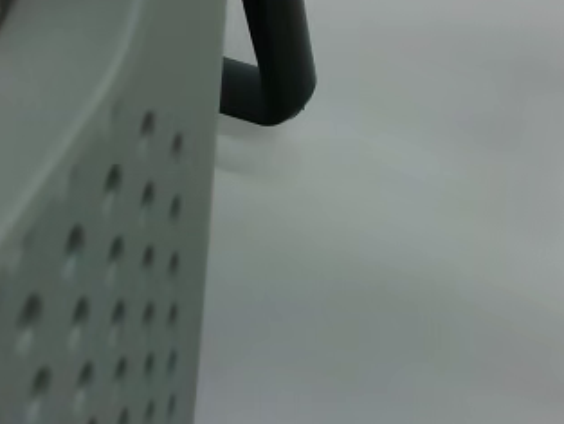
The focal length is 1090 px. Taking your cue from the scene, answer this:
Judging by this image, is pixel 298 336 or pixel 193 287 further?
pixel 298 336

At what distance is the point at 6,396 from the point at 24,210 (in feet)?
0.11

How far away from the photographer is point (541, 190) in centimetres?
32.2

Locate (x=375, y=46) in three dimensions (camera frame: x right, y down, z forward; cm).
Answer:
(3.1, -5.6, 37.4)

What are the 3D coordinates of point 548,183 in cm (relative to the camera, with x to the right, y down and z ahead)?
(7.7, -0.8, 32.5)

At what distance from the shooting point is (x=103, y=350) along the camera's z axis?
0.12m

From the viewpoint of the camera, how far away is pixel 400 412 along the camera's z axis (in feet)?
0.84

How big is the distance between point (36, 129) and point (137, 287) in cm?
6.0

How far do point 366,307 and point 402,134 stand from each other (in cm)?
7.5

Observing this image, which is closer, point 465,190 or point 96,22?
point 96,22

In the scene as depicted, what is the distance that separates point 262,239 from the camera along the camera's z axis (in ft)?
0.98

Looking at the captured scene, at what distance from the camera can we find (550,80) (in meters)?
0.36

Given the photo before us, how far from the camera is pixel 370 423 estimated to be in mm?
254

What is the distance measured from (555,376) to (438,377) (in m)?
0.03

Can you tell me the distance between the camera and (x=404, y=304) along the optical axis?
0.28 m

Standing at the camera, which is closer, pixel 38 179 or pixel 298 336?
pixel 38 179

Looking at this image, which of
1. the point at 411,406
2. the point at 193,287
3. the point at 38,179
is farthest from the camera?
the point at 411,406

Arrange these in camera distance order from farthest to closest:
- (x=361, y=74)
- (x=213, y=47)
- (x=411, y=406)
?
1. (x=361, y=74)
2. (x=411, y=406)
3. (x=213, y=47)

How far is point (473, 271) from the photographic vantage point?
295 mm

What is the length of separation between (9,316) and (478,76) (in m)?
0.29

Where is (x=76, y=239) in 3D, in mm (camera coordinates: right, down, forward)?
(-20, 3, 106)

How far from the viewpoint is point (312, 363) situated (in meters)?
0.27

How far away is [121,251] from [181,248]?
2.8cm
